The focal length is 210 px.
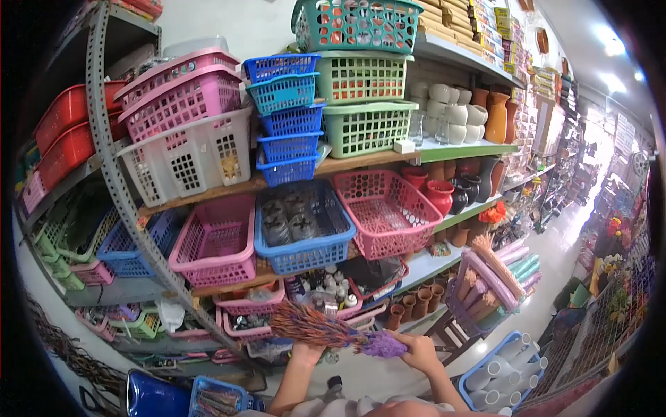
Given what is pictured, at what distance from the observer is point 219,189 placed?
1.436ft

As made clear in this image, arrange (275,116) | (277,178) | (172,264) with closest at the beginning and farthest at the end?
(275,116) < (277,178) < (172,264)

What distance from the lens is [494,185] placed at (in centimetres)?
102.5

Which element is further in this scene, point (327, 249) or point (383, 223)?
point (383, 223)

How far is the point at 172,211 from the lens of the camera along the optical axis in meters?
0.674

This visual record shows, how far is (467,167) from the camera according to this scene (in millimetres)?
966

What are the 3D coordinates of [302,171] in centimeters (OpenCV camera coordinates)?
(-7.3, -7.4, 43.6)

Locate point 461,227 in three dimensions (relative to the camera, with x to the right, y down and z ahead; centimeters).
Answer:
(82.4, 14.2, 124.5)

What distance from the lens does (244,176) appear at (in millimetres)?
451

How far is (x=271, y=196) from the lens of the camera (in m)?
0.842

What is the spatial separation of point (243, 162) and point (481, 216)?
1.274 m

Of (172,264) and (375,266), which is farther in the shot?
(375,266)

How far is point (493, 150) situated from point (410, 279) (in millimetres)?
812

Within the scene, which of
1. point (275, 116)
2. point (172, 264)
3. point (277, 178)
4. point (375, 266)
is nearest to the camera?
point (275, 116)

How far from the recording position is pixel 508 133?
812 millimetres

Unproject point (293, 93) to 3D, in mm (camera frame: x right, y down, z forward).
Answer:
(-74, -191, 317)

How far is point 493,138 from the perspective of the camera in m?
0.823

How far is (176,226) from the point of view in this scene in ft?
2.333

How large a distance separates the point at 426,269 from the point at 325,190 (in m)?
0.726

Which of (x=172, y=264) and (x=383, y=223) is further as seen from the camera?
(x=383, y=223)

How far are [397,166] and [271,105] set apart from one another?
797 mm

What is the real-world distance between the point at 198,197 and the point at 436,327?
1.292m

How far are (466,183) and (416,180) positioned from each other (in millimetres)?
286
